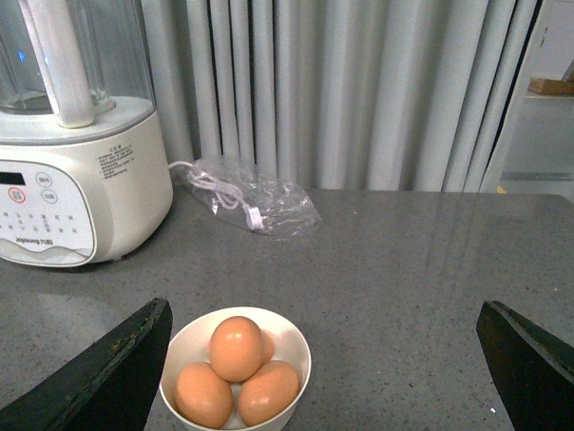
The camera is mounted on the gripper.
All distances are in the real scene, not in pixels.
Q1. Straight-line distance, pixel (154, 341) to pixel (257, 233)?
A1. About 45.8 centimetres, straight-line.

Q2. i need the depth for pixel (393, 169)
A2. Roughly 66.6 centimetres.

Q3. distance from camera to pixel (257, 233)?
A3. 54.8 centimetres from the camera.

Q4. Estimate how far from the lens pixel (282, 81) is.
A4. Its depth is about 58.1 centimetres.

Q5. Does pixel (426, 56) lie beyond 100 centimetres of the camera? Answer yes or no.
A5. No.

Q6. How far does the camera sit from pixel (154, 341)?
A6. 9.0 centimetres from the camera.

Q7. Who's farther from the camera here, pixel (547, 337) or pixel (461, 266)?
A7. Pixel (461, 266), by depth.

